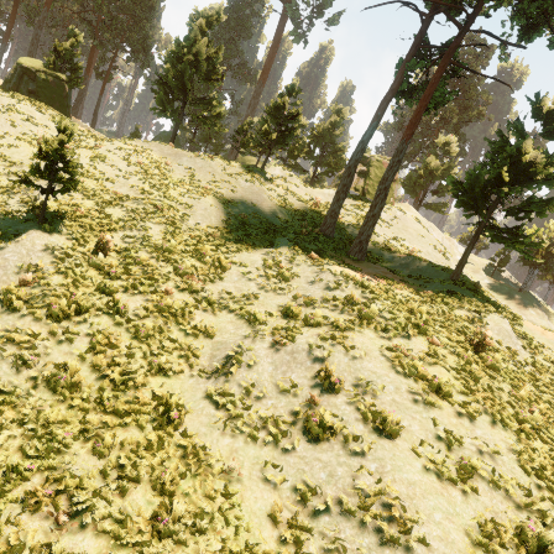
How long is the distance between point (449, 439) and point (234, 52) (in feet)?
223

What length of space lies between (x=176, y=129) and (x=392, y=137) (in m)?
61.3

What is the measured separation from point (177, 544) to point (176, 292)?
7585 millimetres

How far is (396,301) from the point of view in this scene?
14339 millimetres

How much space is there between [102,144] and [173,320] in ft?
55.3

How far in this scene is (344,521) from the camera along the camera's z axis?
7290 mm

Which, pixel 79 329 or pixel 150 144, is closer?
pixel 79 329

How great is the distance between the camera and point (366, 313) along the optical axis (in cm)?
1228

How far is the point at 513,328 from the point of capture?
17810mm

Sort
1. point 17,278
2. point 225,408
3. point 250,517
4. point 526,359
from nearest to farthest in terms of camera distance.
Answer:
point 250,517, point 225,408, point 17,278, point 526,359

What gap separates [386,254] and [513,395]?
12700 millimetres

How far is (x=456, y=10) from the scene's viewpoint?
21.7 m

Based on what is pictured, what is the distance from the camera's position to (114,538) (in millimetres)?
6154

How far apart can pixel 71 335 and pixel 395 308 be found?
9.78 metres

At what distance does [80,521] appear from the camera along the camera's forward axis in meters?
6.22

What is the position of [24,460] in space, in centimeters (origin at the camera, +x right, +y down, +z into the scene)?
(-472, 342, 688)

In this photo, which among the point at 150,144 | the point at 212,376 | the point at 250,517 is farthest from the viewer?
the point at 150,144

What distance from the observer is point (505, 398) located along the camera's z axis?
37.7 feet

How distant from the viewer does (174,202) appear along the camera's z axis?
18631mm

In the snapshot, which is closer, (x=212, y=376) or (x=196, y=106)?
(x=212, y=376)

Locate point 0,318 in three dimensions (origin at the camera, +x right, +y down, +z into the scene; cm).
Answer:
(-739, 111, 982)

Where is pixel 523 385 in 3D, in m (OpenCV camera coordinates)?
(7.58, 3.38, 13.22)

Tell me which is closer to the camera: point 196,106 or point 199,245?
point 199,245
